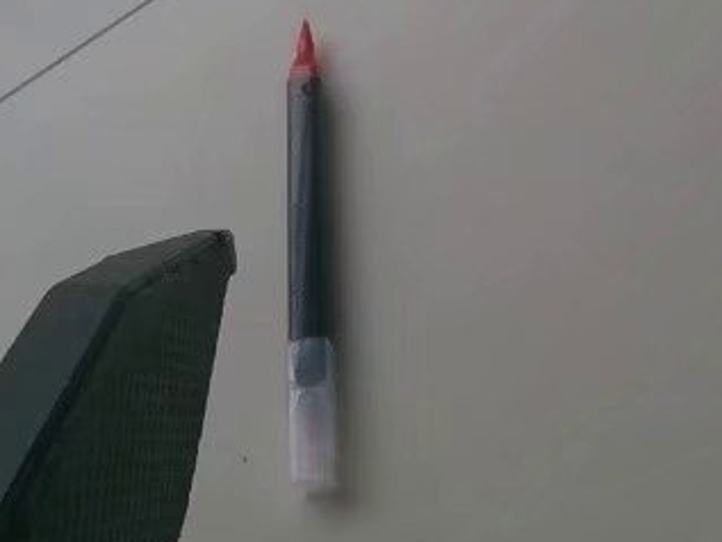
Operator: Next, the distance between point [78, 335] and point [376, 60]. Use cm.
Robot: approximately 18.0 cm
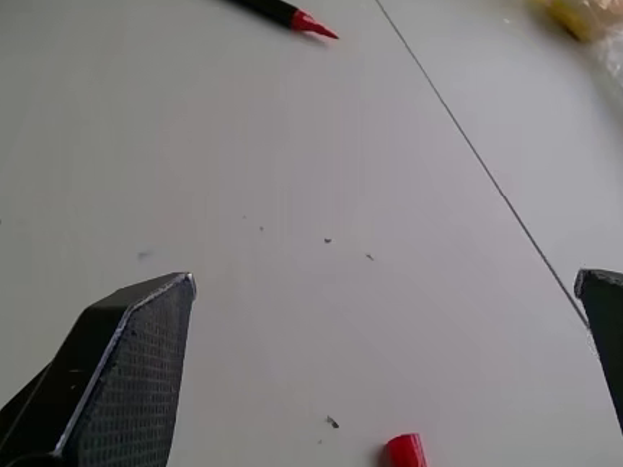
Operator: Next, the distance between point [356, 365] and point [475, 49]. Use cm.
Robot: approximately 28.0 cm
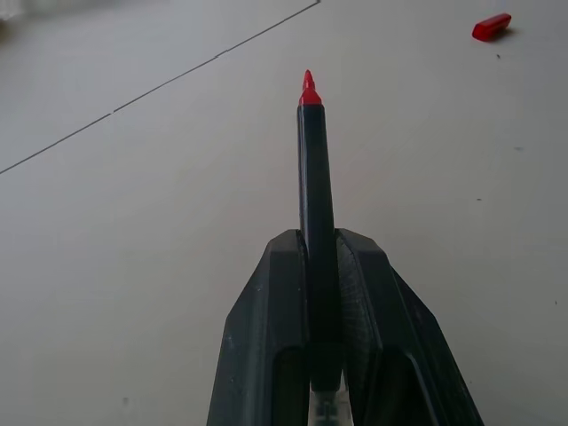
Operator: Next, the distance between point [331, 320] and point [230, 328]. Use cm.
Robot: approximately 2.4 cm
